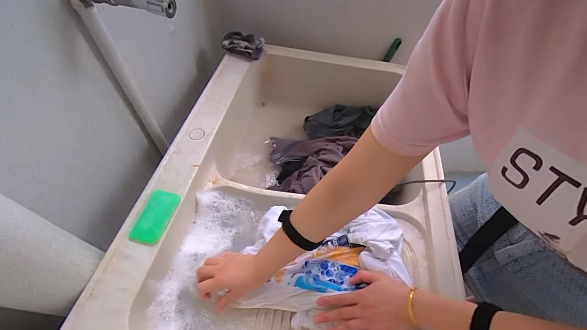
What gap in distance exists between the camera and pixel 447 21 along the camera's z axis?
8.10 inches

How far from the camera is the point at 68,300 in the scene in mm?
391

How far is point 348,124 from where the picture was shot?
2.790 ft

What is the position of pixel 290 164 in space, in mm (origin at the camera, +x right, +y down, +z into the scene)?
(-10, -1, 755)

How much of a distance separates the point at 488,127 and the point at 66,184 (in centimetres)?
65.5

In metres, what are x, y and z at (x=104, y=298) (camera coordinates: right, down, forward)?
(-0.289, 0.204, 0.397)

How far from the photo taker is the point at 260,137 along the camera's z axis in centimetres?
86.4

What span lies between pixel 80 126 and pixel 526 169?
652 millimetres

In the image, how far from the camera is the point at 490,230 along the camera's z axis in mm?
441

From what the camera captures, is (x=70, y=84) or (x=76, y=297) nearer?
(x=76, y=297)

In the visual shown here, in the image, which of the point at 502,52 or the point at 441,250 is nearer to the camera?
the point at 502,52

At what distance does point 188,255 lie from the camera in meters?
0.514

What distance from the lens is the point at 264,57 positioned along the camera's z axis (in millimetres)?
776

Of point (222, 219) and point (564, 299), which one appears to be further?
point (222, 219)

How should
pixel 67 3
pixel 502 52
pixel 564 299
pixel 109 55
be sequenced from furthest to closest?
pixel 109 55 → pixel 67 3 → pixel 564 299 → pixel 502 52

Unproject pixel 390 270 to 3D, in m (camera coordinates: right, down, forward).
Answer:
(0.178, 0.193, 0.476)

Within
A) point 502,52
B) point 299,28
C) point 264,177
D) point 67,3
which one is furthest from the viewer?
point 299,28

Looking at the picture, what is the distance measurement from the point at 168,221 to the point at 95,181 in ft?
0.716

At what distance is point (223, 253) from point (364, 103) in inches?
26.15

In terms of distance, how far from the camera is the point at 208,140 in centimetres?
59.5

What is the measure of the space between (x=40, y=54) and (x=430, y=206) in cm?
71.5

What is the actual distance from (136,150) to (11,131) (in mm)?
266

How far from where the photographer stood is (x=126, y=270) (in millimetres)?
426
